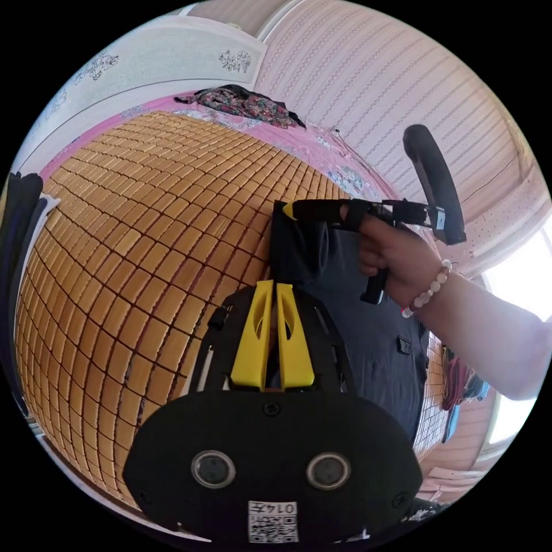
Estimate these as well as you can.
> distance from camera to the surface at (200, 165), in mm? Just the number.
268
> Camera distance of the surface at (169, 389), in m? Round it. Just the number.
0.13
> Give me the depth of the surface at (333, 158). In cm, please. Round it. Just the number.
67
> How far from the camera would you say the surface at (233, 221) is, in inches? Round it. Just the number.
10
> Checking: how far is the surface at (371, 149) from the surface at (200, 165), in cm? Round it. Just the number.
180
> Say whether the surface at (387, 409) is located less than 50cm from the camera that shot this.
yes
